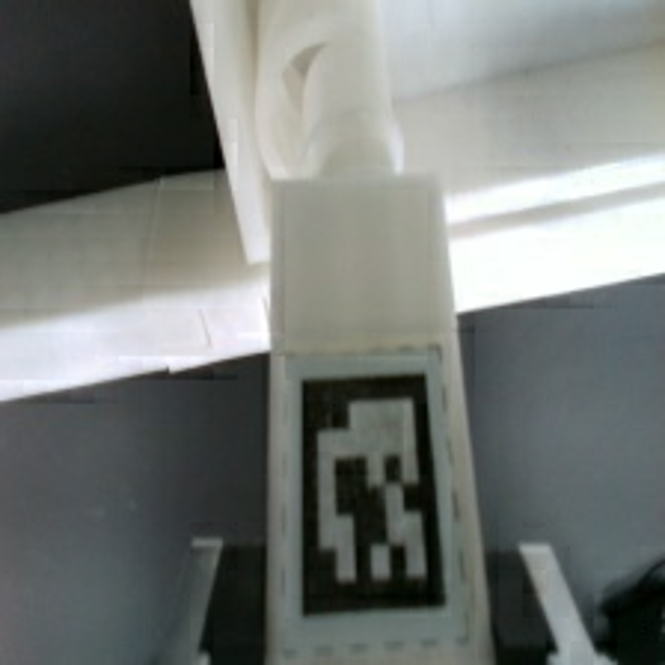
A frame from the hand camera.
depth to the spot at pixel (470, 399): 23 centimeters
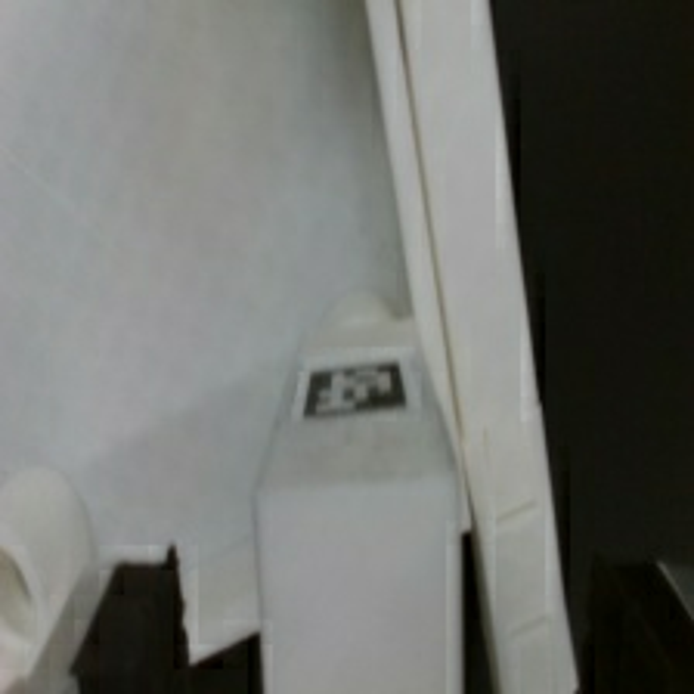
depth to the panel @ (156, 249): 15 centimeters
